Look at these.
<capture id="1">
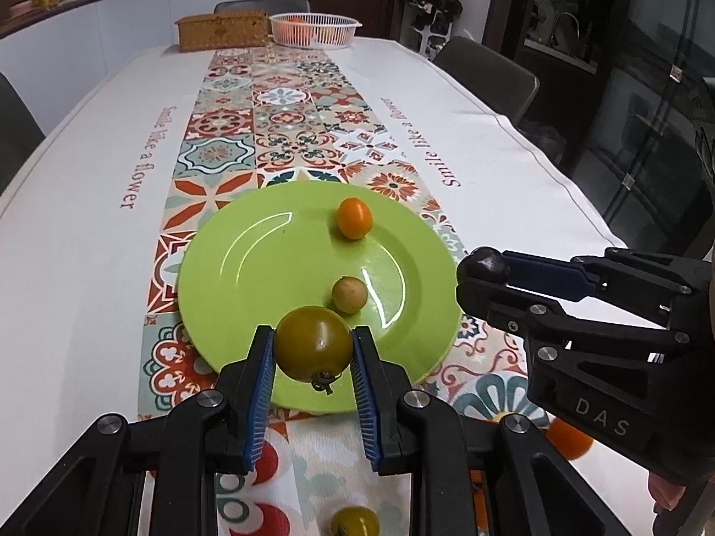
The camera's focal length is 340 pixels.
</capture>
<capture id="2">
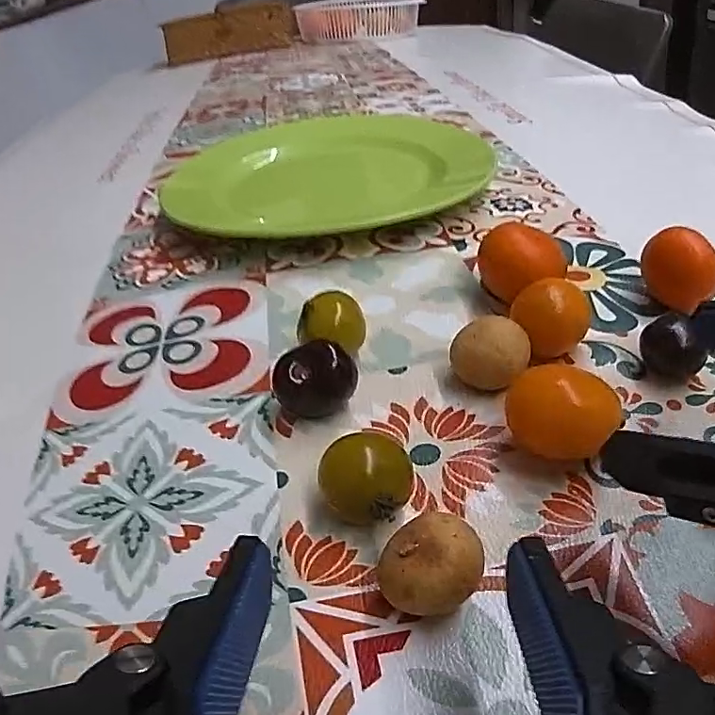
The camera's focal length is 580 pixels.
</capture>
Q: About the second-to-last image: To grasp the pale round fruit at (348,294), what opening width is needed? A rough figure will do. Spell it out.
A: twenty-six millimetres
